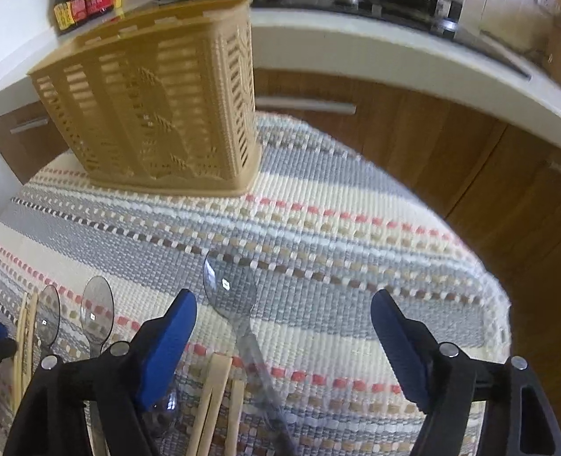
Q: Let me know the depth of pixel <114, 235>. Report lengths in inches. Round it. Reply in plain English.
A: Maybe 8 inches.
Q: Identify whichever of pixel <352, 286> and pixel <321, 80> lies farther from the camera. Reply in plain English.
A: pixel <321, 80>
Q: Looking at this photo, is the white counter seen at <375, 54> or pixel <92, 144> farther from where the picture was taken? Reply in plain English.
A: The farther one is the white counter seen at <375, 54>.
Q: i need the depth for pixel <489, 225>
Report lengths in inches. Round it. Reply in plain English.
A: It's roughly 17 inches from the lens.
